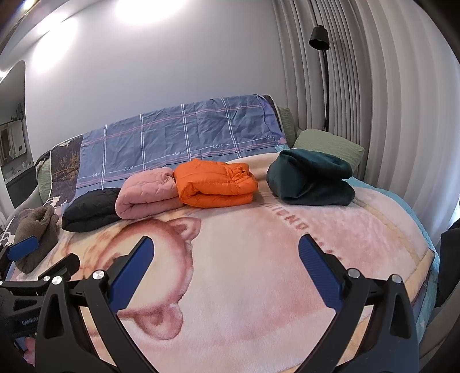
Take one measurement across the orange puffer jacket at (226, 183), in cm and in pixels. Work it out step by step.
Actual size ≈ 21.3 cm
Opposite edges: (176, 183), (257, 183)
Apparent size = 257 − 176 = 81 px
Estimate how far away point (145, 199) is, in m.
0.447
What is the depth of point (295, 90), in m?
1.276
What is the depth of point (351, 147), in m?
0.743
